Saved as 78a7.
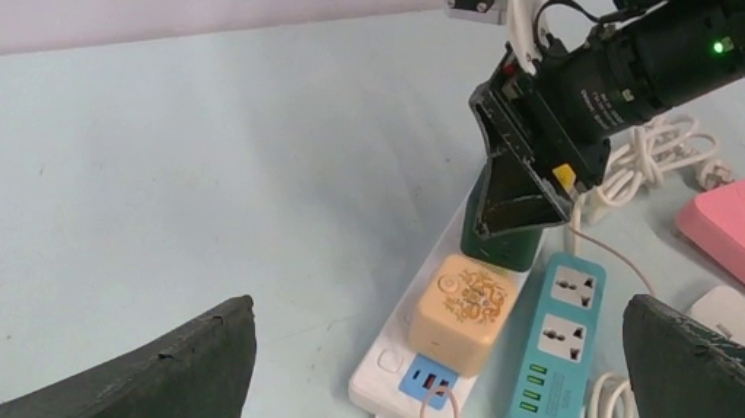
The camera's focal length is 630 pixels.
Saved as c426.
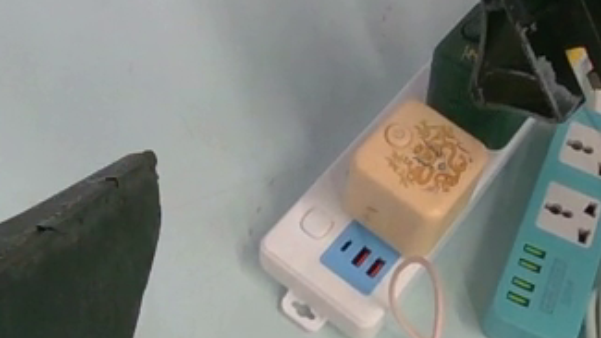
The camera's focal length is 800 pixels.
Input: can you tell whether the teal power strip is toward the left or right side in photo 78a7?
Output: Right.
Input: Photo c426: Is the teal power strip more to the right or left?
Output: Right.
